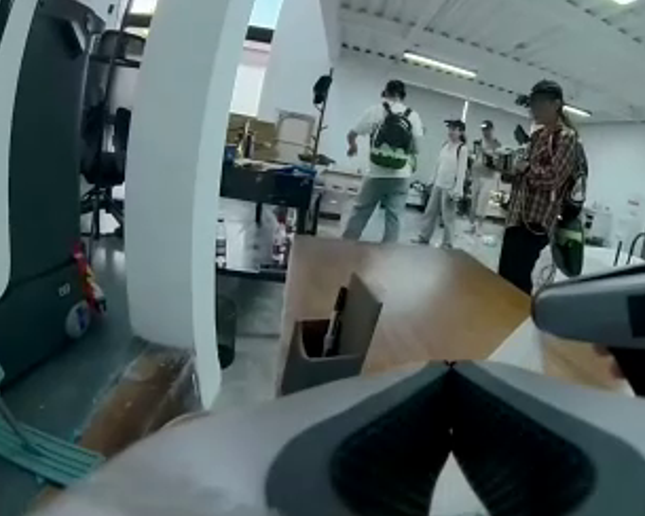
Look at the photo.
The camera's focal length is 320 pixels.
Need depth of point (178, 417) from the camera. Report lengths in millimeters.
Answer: 938 mm
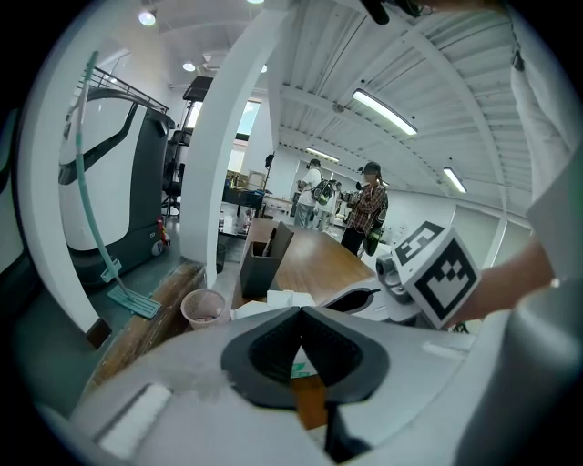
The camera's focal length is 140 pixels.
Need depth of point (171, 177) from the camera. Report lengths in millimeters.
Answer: 1263 mm
